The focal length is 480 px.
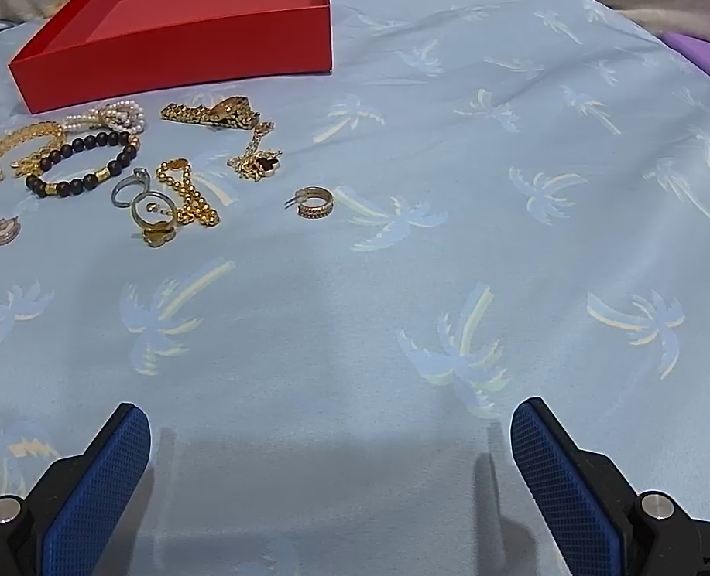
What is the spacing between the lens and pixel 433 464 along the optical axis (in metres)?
0.13

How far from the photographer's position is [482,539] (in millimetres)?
115

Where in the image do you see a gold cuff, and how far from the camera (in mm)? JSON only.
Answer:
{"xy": [20, 147], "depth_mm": 257}

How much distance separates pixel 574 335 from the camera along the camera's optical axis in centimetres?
16.1

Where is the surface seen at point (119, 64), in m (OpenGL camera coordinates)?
(-0.161, 0.154, -0.275)

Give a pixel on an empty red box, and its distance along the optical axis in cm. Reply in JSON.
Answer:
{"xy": [190, 23], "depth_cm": 26.0}

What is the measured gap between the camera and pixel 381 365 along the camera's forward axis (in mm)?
154

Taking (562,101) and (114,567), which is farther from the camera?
(562,101)

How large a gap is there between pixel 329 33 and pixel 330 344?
0.22 meters

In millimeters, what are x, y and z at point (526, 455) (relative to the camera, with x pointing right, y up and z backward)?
(41, -40, -105)

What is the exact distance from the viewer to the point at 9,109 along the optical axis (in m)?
0.30

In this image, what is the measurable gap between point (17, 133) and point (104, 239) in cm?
15.9

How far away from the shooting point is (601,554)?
0.07 m

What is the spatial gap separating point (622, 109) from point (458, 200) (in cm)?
19.9

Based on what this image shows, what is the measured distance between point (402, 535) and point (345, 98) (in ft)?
0.82

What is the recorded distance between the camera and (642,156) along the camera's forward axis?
25.3 cm

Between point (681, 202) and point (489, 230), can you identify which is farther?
point (681, 202)

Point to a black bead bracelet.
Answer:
[82,164]

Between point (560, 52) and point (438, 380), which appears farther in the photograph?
point (560, 52)

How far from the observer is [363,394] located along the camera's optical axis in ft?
0.48
